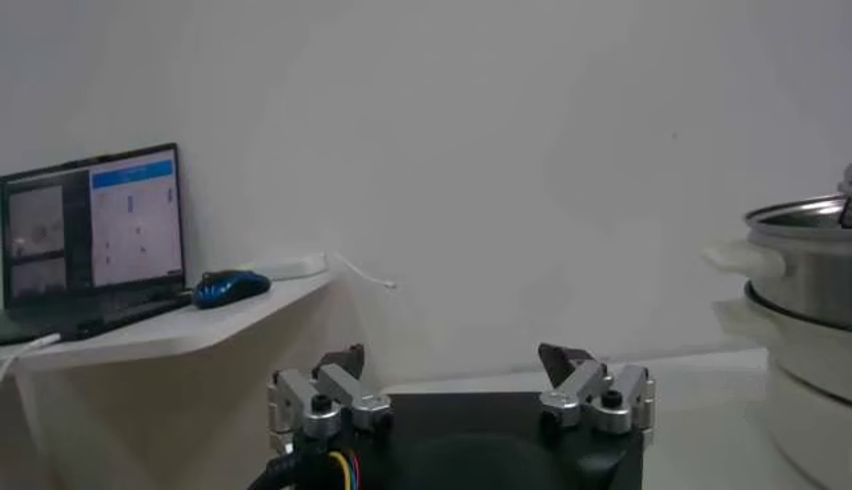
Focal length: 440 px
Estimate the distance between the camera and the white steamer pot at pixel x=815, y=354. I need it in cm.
approximately 32.7 cm
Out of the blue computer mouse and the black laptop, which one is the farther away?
the black laptop
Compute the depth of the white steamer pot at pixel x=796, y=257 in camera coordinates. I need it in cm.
approximately 33.2 cm
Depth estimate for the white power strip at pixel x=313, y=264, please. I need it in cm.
approximately 63.4 cm
